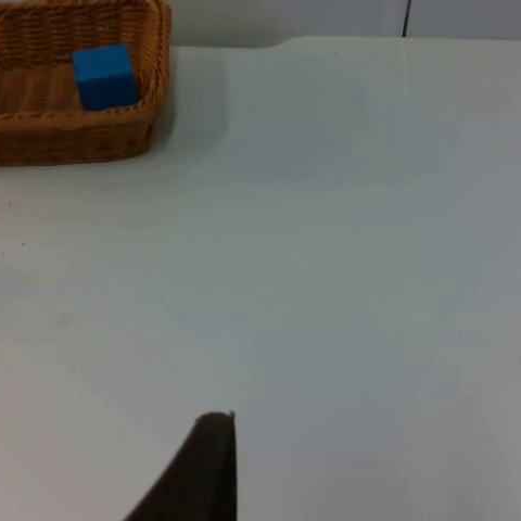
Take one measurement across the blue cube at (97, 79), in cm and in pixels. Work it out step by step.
Real span ≈ 4.8 cm
Edge pixels: (76, 83), (131, 73)
Span in pixels = √((131 - 76)² + (83 - 73)²) = 56 px
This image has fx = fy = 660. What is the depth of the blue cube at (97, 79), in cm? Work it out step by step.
Depth = focal length · real span / span in pixels = 660 · 4.8 / 56 = 56.6 cm
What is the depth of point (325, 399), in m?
0.44
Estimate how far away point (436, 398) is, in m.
0.44
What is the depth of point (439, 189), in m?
0.57
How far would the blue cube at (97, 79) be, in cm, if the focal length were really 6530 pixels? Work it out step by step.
Depth = focal length · real span / span in pixels = 6530 · 4.8 / 56 = 559.7 cm
